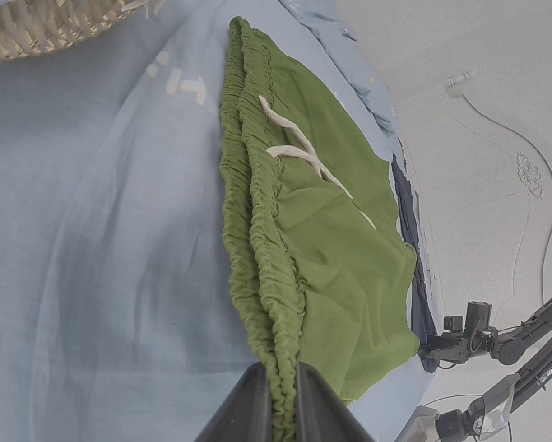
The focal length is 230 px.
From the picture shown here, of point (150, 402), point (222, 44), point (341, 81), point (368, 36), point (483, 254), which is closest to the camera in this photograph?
point (150, 402)

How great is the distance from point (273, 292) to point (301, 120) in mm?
183

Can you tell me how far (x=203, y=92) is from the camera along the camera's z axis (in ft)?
0.554

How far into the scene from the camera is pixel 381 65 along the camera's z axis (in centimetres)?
150.5

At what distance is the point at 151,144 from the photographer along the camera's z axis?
0.127m

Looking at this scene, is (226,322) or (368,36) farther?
(368,36)

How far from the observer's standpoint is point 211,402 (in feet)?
0.350

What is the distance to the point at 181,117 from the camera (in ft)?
0.488

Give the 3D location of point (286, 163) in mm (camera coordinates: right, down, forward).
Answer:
(7, -41, 165)

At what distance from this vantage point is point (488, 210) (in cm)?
77.1

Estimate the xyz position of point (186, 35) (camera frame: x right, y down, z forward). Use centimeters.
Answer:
(-7.9, -16.6, 17.2)

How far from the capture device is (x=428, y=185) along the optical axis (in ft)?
3.284

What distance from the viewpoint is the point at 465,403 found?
566 mm

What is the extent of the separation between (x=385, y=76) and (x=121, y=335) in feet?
6.488

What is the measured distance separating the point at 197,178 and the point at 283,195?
0.187 feet

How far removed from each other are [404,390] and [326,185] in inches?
17.66

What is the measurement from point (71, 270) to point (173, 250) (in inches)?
2.09

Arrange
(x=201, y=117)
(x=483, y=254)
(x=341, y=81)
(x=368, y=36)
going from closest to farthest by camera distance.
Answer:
(x=201, y=117), (x=341, y=81), (x=483, y=254), (x=368, y=36)

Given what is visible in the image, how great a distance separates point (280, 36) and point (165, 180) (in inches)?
14.86

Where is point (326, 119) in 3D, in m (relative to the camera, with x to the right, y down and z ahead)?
(0.055, -0.113, 0.248)

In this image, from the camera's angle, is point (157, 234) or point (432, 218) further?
point (432, 218)

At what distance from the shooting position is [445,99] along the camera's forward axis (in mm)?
1044

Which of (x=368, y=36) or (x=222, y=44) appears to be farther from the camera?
(x=368, y=36)
